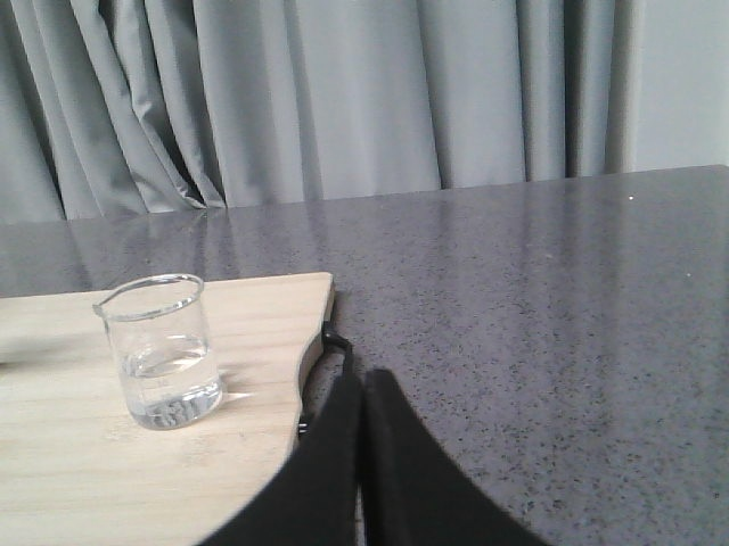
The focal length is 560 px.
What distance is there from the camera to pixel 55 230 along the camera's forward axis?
73.7cm

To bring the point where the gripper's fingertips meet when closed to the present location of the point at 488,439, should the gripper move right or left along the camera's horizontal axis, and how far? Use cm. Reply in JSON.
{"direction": "right", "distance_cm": 5.5}

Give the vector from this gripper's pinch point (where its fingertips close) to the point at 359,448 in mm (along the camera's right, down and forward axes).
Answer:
(-2, -2, -30)

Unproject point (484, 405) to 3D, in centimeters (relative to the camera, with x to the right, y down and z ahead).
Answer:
(5.9, 7.4, 28.5)

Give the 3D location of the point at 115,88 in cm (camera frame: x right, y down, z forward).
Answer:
(-31.6, -21.6, 70.3)

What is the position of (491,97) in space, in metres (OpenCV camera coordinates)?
(0.153, -0.205, 0.700)

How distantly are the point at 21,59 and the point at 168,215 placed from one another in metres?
0.279

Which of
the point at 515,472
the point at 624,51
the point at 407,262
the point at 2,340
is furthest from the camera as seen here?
the point at 624,51

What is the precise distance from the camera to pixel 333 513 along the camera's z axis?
0.068m

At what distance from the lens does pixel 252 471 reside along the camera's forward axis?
23.0cm

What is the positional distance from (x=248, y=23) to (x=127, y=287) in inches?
20.94

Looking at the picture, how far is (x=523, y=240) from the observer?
1.685ft

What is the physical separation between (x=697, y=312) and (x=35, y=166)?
79.5 centimetres

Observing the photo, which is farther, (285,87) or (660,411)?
(285,87)

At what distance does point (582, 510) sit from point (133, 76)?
0.685 metres

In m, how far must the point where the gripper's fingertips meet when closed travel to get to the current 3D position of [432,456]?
0.036

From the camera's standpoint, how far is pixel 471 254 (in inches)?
19.53

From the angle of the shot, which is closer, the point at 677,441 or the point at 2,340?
the point at 677,441

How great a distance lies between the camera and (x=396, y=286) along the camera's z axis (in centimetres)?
44.4

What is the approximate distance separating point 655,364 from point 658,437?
6.4 centimetres

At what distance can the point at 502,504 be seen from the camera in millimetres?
222

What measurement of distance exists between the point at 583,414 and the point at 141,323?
209 millimetres

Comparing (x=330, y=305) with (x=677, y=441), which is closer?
(x=677, y=441)

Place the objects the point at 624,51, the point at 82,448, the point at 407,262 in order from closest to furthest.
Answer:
1. the point at 82,448
2. the point at 407,262
3. the point at 624,51

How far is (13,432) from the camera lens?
10.89 inches

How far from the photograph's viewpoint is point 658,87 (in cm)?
68.1

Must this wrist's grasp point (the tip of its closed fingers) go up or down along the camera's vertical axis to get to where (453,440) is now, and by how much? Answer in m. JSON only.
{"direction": "down", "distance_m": 0.053}
